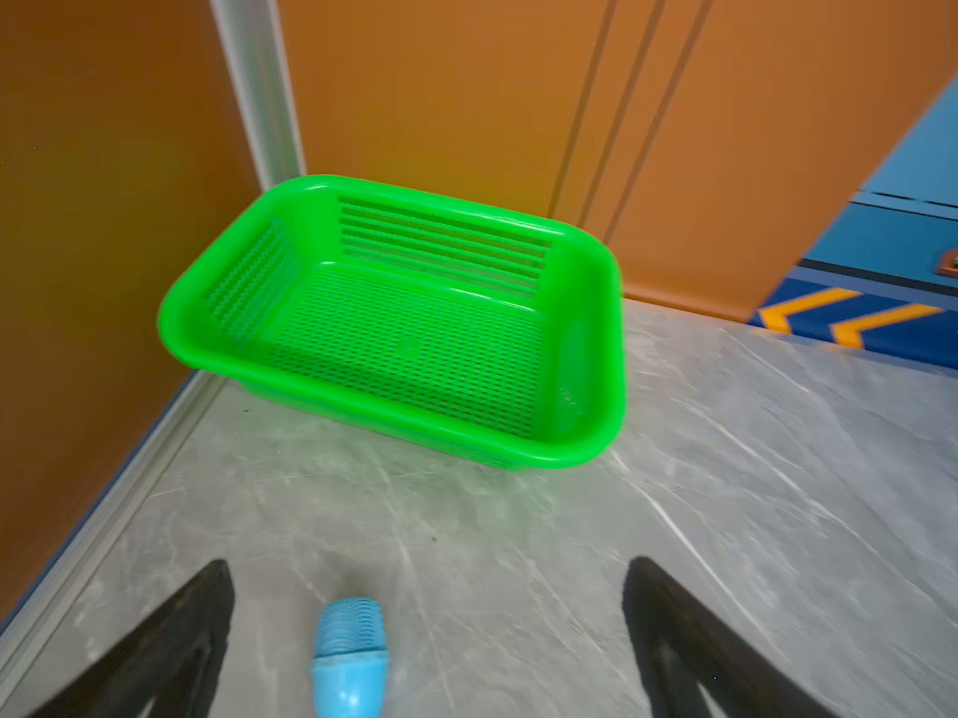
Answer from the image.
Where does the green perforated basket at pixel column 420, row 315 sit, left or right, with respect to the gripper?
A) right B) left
B)
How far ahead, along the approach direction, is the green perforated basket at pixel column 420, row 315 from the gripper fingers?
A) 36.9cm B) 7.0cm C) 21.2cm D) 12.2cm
A)
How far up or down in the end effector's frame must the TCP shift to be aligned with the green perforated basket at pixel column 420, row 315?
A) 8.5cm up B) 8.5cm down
B)
